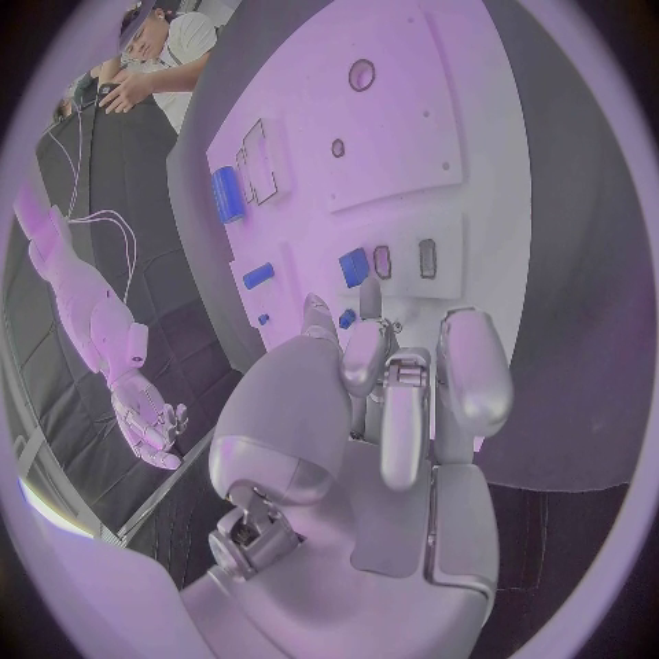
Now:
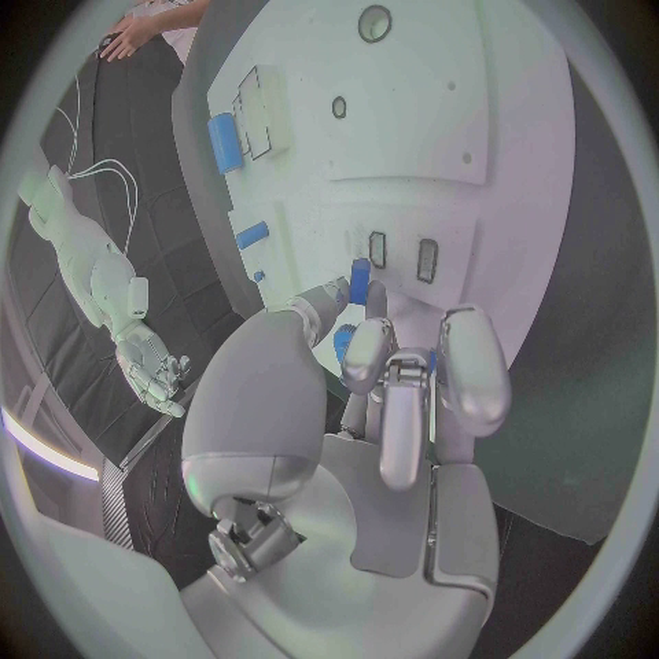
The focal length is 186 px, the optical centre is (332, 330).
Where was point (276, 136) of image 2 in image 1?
[281, 180]
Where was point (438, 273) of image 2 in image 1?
[439, 267]
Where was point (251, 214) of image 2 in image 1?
[254, 261]
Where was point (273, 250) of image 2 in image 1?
[278, 290]
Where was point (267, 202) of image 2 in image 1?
[271, 244]
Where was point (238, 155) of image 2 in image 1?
[241, 205]
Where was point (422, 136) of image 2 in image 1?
[408, 158]
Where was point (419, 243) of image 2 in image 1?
[418, 245]
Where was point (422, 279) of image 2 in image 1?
[425, 277]
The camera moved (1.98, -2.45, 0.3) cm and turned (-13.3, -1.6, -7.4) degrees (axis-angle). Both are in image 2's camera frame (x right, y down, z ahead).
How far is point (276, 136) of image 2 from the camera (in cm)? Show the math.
Same point in image 1: (281, 180)
Lens distortion: too large to triangulate
Estimated depth ≈ 12.9 cm
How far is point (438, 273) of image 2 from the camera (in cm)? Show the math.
Same point in image 1: (439, 267)
Lens distortion: too large to triangulate
Estimated depth ≈ 10.8 cm
